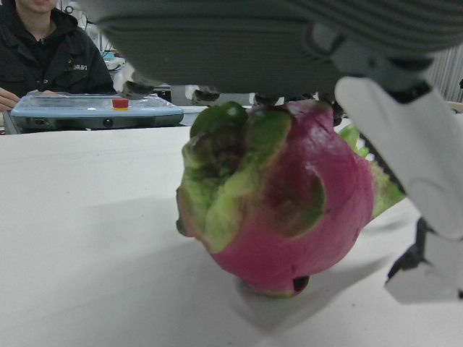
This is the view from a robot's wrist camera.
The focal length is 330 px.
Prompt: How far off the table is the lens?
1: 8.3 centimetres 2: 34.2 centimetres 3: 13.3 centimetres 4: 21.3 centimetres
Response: 3

